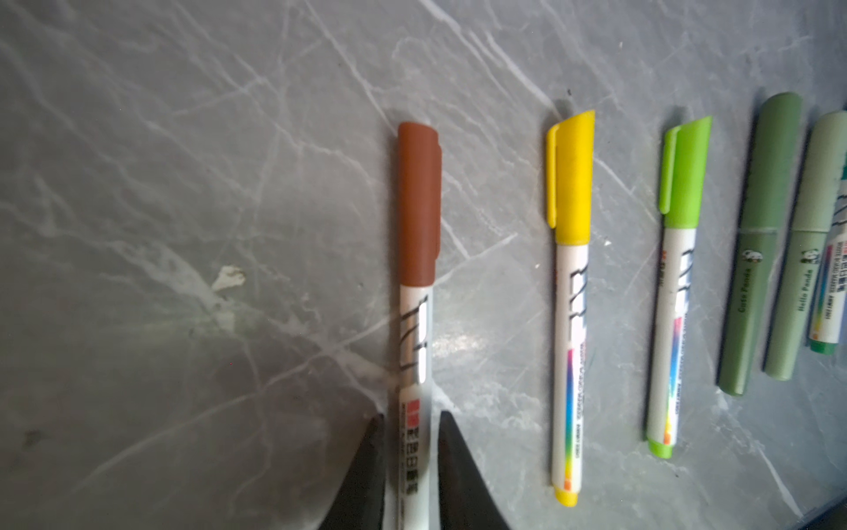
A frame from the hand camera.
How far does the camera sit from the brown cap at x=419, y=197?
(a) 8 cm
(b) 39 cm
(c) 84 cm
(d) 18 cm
a
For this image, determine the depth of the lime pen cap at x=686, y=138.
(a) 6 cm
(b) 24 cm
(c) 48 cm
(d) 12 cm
d
